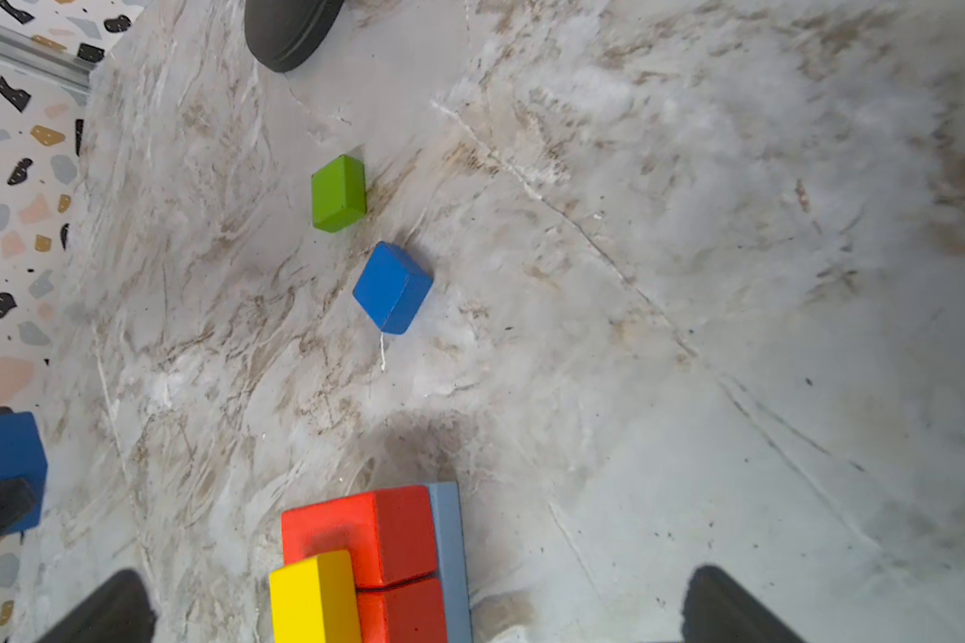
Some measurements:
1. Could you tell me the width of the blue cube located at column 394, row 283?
~3.3 cm.
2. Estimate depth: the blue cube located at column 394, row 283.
~24.9 cm.
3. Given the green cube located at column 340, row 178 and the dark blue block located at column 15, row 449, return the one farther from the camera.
The green cube.
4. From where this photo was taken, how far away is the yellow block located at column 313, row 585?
~18.6 cm.
